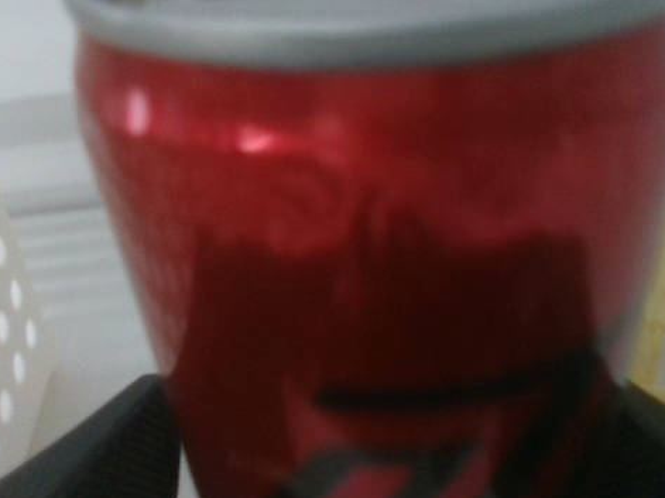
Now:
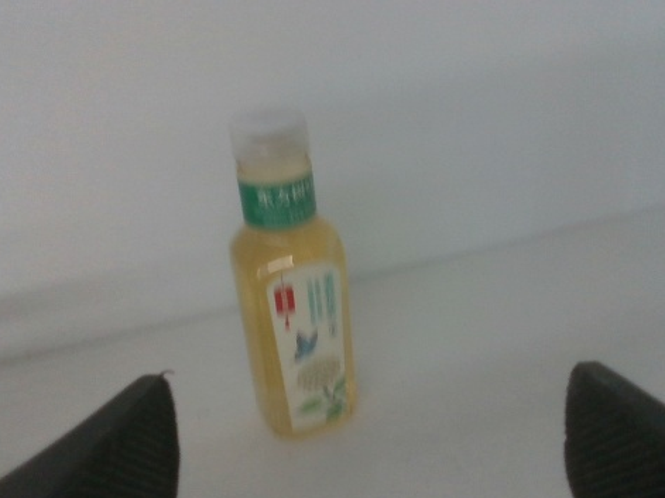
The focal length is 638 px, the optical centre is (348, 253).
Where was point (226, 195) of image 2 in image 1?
out of view
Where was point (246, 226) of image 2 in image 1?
out of view
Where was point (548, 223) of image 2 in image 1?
out of view
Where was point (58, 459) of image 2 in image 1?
on the gripper
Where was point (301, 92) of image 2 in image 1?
out of view
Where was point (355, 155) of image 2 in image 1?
out of view
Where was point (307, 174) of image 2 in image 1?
out of view
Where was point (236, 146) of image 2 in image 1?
out of view
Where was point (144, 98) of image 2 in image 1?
out of view
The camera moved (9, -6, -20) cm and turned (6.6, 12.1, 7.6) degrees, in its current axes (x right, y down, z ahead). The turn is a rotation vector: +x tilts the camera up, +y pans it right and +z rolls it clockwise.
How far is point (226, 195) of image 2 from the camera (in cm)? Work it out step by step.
Match in image 1: out of view, so can't triangulate
Depth by eye ≈ 50.0 cm
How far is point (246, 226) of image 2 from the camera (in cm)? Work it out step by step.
Match in image 1: out of view, so can't triangulate
Depth by eye ≈ 36.5 cm
